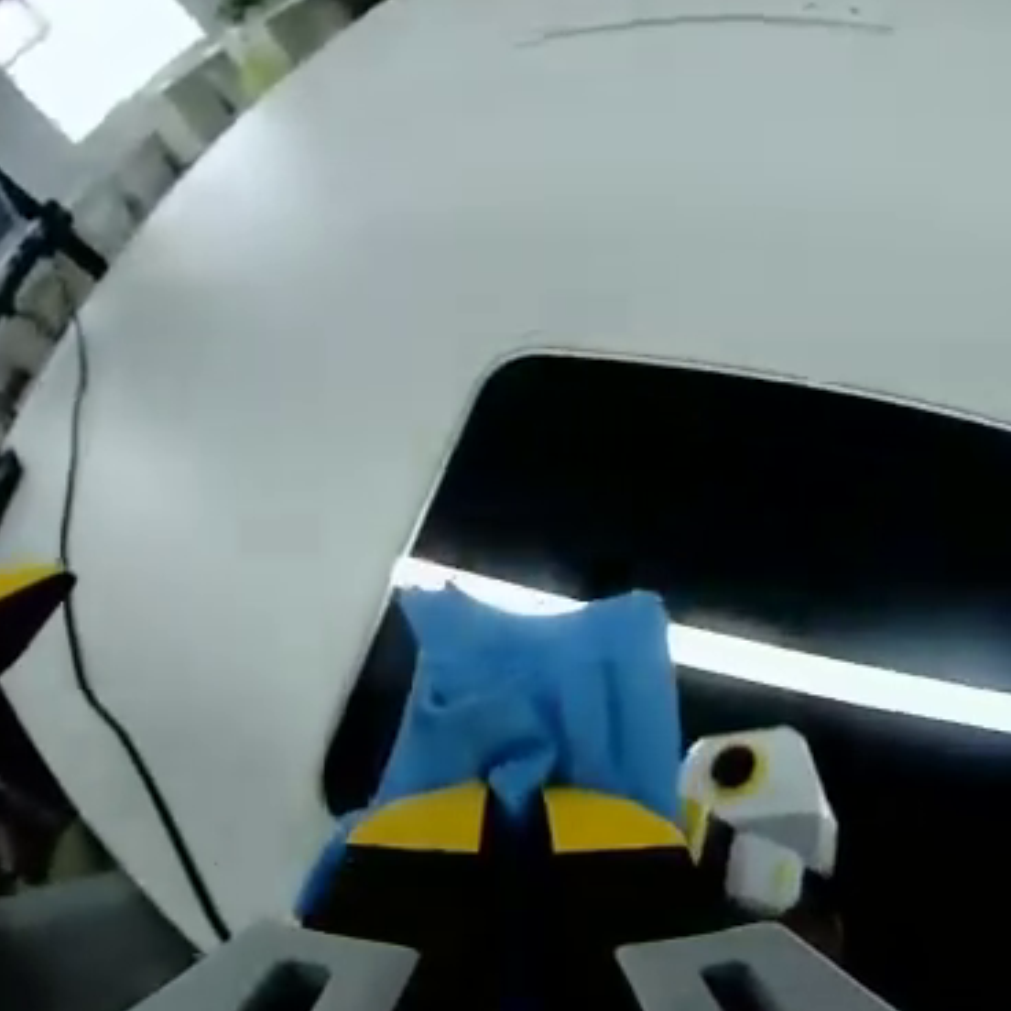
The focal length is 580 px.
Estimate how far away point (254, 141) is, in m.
0.491
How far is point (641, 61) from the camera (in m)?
0.267
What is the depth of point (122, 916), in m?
0.155
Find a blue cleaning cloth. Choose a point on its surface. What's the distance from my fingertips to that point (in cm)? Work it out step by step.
Where the fingertips would meet: pixel (532, 762), depth: about 12.8 cm
Blue cleaning cloth: pixel (526, 704), depth: about 11.3 cm
Forward = object depth - fingertip depth = 11.3 - 12.8 = -1.5 cm
Right of the fingertips: about -0.3 cm
Down from the fingertips: about -1.9 cm
Straight-line distance = sqrt(forward^2 + right^2 + down^2) = sqrt((-1.5)^2 + (-0.3)^2 + (-1.9)^2) = 2.4 cm
